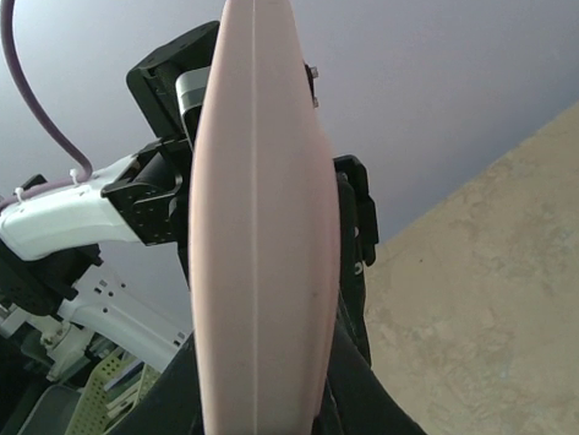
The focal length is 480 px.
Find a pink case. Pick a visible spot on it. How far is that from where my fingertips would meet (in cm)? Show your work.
Where the fingertips would meet: at (269, 332), depth: about 9.6 cm
Pink case: at (263, 204), depth: about 5.3 cm
Forward = object depth - fingertip depth = 5.3 - 9.6 = -4.3 cm
Right of the fingertips: about -0.1 cm
Down from the fingertips: about -2.9 cm
Total distance = sqrt(forward^2 + right^2 + down^2) = sqrt((-4.3)^2 + (-0.1)^2 + (-2.9)^2) = 5.2 cm
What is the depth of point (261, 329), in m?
0.051
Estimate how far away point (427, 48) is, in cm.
72.8
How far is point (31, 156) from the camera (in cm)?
79.5
